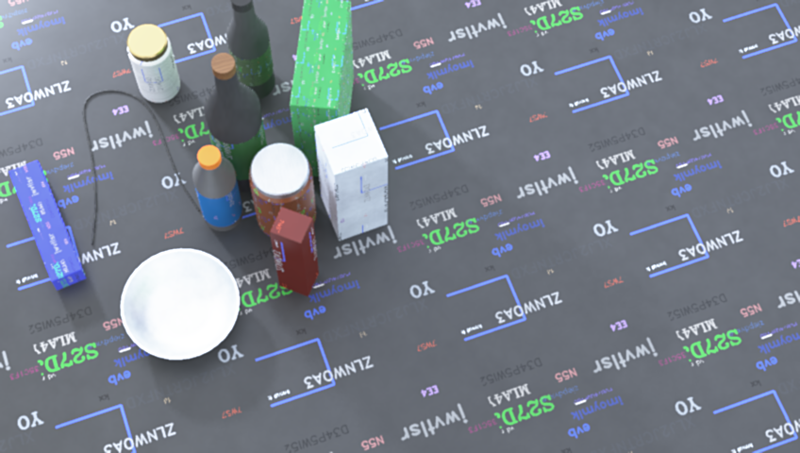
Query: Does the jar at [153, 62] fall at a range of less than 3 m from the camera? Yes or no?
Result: Yes.
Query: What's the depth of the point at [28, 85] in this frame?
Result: The camera is 2.09 m from the point at [28, 85].
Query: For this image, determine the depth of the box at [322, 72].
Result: Depth: 1.87 m.
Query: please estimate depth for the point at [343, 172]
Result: It's roughly 1.80 m from the lens.
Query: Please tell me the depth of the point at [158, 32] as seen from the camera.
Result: Depth: 1.98 m.
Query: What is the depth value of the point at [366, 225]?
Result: 1.98 m or so.
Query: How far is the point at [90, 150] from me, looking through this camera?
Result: Maybe 2.05 m.
